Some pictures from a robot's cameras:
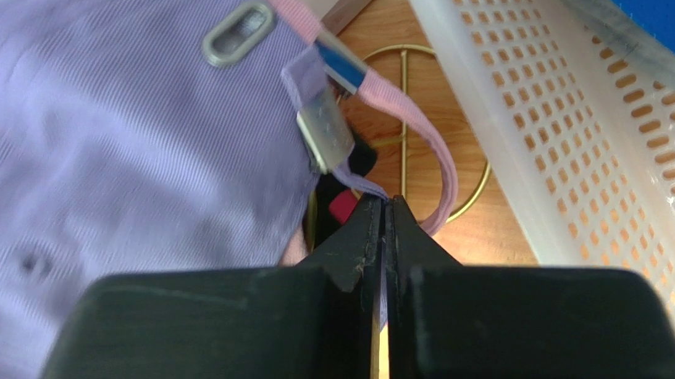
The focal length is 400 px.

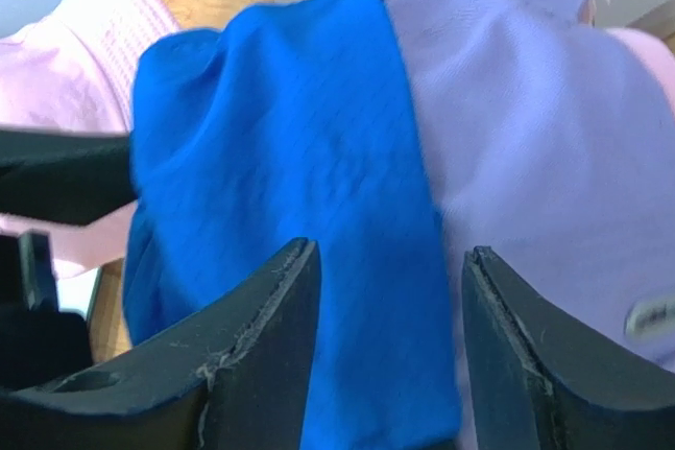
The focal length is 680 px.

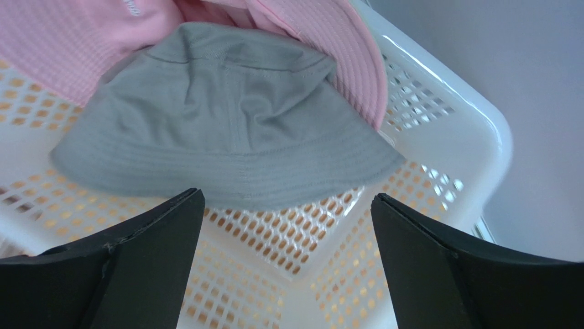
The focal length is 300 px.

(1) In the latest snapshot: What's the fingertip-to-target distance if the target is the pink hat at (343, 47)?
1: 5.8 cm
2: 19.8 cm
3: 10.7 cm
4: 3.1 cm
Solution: 3
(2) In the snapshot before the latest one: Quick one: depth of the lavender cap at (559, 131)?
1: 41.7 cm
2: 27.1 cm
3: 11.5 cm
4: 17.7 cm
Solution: 4
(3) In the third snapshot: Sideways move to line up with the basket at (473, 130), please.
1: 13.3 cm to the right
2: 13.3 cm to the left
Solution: 1
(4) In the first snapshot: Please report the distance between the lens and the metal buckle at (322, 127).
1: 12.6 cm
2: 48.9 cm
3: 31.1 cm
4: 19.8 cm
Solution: 1
